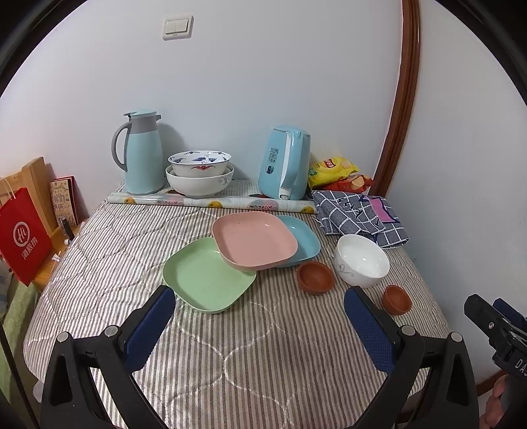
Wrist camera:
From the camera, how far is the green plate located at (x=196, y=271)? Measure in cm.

34.5 centimeters

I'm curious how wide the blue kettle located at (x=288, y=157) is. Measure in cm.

12.9 centimeters

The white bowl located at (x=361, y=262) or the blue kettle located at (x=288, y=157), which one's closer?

The white bowl

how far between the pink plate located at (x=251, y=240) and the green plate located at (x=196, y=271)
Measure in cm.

11.8 centimeters

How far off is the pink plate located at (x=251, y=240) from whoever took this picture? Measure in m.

0.385 meters

